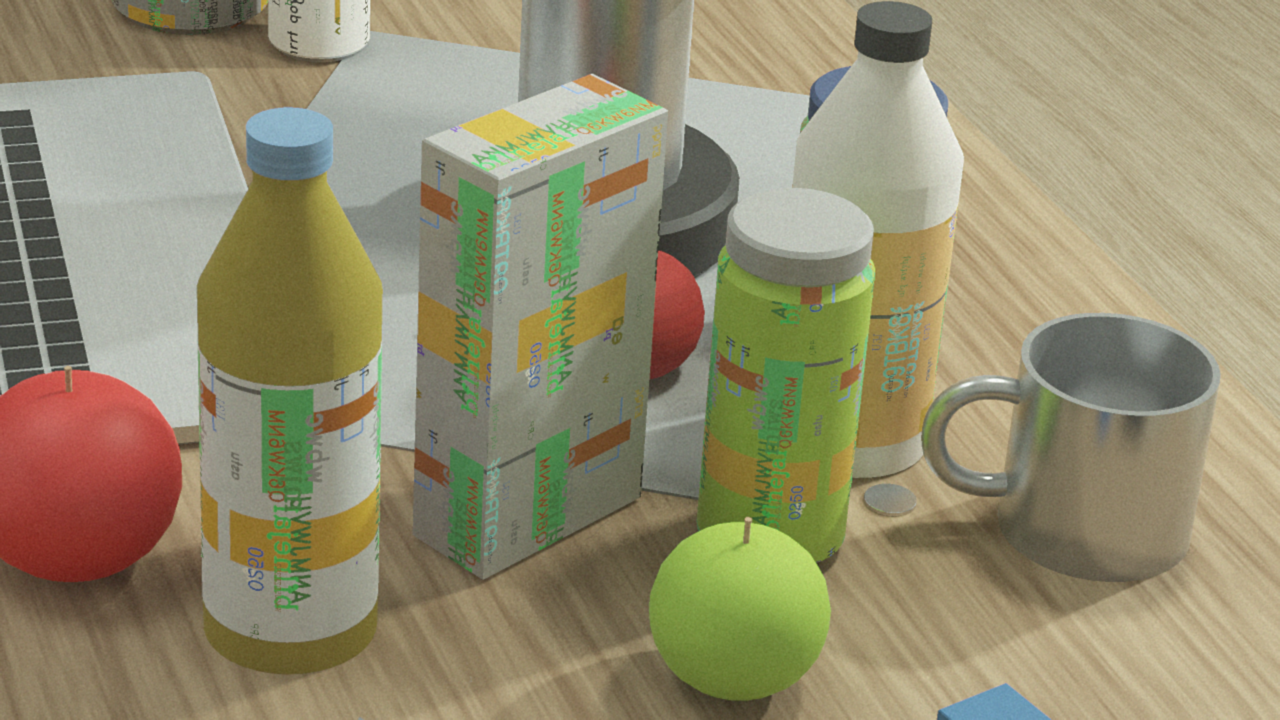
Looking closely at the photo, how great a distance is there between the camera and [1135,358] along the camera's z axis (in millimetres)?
1233

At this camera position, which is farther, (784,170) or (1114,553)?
(784,170)

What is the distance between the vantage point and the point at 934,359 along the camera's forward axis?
124.6cm

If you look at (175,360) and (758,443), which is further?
(175,360)

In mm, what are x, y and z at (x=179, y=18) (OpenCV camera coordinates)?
(-243, -180, 1577)

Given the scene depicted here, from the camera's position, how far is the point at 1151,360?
1.230 metres

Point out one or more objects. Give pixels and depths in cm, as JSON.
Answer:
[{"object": "jar", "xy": [787, 366], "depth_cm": 113.4}, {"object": "box", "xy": [535, 320], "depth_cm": 113.1}]

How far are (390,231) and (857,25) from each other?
31.7 centimetres

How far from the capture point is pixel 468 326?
112.4 centimetres

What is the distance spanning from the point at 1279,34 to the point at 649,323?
2.433 metres

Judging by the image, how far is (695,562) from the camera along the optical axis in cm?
109.5

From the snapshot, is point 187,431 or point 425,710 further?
point 187,431

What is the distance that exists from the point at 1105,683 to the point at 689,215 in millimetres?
335

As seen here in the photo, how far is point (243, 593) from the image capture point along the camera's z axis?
1.102m

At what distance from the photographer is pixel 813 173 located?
119.6 cm

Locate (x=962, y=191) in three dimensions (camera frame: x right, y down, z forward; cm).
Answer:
(16.0, -8.4, 148.6)

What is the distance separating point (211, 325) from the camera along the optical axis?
41.46 inches

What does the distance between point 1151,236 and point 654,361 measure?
1.820 meters
